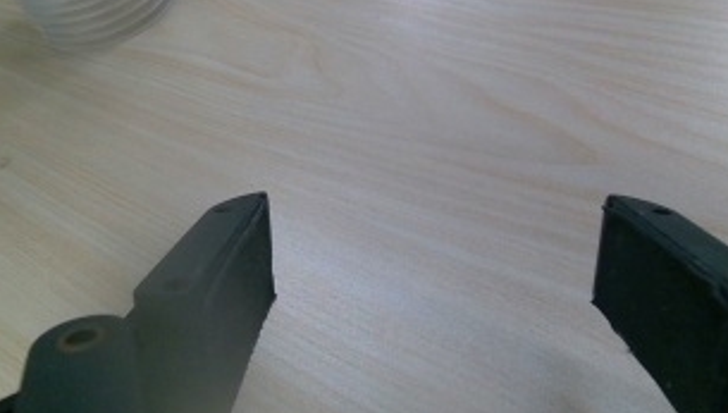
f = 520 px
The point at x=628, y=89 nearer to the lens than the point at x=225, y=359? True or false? False
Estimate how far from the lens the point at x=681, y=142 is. Roughly 15.9 cm
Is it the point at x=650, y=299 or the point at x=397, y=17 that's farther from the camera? The point at x=397, y=17
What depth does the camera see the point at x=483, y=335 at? Roughly 13.7 cm
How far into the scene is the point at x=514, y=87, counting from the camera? Roughly 18.5 cm
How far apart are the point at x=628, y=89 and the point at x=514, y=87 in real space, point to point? Roughly 3.9 cm
